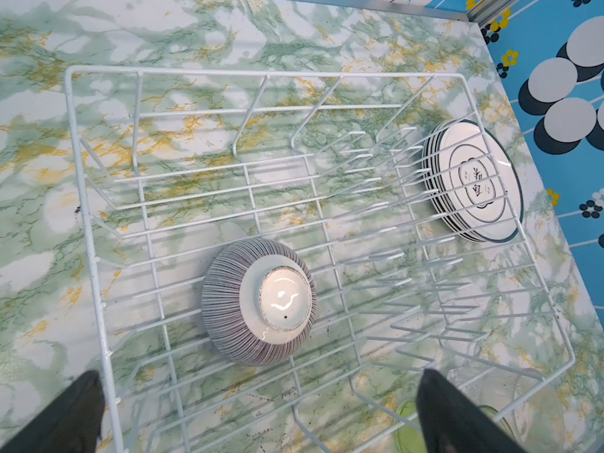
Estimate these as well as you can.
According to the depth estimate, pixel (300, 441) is 364 millimeters from the camera.
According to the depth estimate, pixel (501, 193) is 578 millimeters from the camera.
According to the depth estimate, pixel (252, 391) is 348 millimeters from the camera.
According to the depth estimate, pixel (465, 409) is 87 millimeters from the camera.
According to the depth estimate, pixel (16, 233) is 265 millimeters from the camera.
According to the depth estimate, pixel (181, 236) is 338 millimeters from the camera.
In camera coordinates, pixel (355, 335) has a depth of 423 millimeters.
